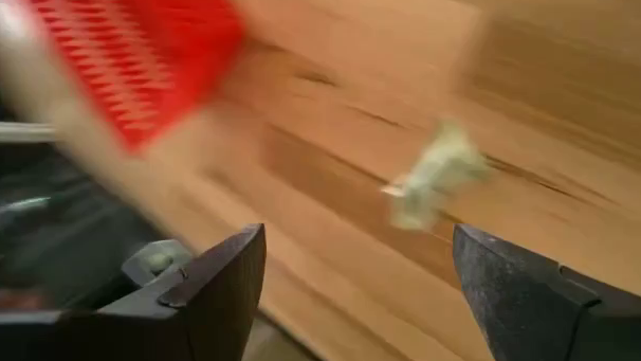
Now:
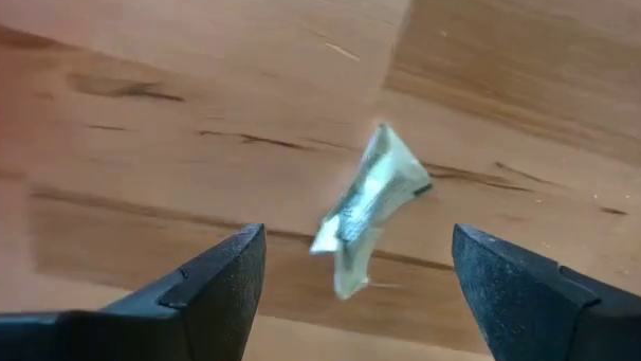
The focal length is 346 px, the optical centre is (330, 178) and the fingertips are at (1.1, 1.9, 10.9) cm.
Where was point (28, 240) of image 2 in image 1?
[262, 148]
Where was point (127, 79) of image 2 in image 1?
[315, 72]
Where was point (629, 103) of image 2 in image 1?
out of view
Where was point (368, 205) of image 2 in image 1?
[432, 174]
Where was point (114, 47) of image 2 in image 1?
[311, 54]
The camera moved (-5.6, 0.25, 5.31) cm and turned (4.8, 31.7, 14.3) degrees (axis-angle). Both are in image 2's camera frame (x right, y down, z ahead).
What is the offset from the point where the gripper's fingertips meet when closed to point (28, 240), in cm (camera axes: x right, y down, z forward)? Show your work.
Match in image 1: (262, 148)
Lens distortion: small, but the point shifts too little to triangulate reliably
Estimated depth ≈ 12.4 cm
Right of the camera ≈ -11.0 cm
Down from the camera ≈ 2.3 cm
From the fingertips = (right, down, depth) − fingertips = (-11.0, 2.3, 12.4) − (1.1, 1.9, 10.9) = (-12.1, 0.4, 1.5) cm
If I closed now, would that point be between the fingertips? no
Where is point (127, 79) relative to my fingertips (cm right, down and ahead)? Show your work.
Match in image 1: (315, 72)
Lens distortion: small
Corrected for the turn = (315, 72) rotated by (-4.8, -31.7, -14.3) degrees = (70, 119)
Disparity in x = 70 − 127 = -57 px
Pixels from centre = 70 − 330 = -260 px
Depth = (focal length × move right − pixels from centre × move ahead) ÷ disparity = (346 × (-5.6) − (-260) × 5.31) ÷ (-57) = (-1937.6 − (-1380.6)) ÷ (-57) = -557 ÷ (-57) = 9.8 cm
Right of the camera = (x − centre x) × depth ÷ focal length = (127 − 330) × 9.8 ÷ 346 = -5.7 cm
Down from the camera = (y − centre y) × depth ÷ focal length = (79 − 178) × 9.8 ÷ 346 = -2.8 cm
From the fingertips = (right, down, depth) − fingertips = (-5.7, -2.8, 9.8) − (1.1, 1.9, 10.9) = (-6.8, -4.7, -1.1) cm
If I closed now, would that point be between the fingertips? no
